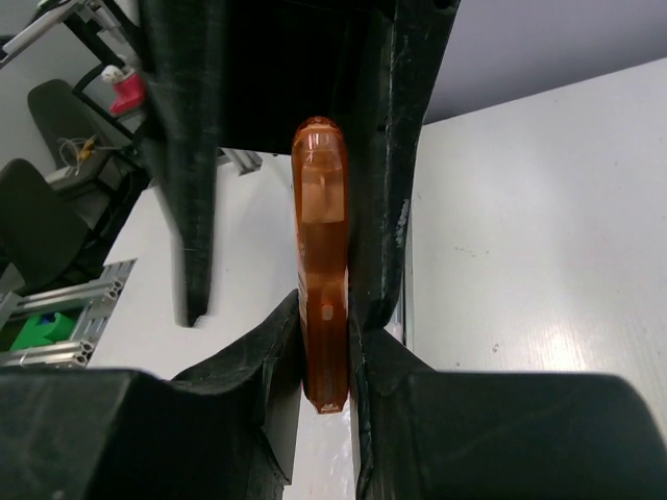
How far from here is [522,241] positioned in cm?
46.2

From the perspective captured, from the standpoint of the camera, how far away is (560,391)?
33 millimetres

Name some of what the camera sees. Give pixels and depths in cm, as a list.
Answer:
- orange marker (321, 230): 10.6 cm

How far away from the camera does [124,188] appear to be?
107.19 inches

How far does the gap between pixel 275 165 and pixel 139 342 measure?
1.238 ft

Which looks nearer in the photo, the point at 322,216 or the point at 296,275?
the point at 322,216

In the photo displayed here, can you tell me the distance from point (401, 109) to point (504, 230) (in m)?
0.420

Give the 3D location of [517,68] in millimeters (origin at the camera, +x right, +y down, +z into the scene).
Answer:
(263, -269, 609)

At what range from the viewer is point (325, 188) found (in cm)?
10.3

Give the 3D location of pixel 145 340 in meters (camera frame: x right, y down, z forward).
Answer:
(-0.299, 0.141, 0.615)

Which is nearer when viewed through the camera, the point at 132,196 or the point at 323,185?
the point at 323,185

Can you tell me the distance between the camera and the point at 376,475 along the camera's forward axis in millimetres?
50

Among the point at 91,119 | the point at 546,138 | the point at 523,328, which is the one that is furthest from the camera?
the point at 91,119

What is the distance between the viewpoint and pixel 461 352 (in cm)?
41.3

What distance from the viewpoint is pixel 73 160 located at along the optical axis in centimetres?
239.5

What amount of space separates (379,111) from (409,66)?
13 millimetres

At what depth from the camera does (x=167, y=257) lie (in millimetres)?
722
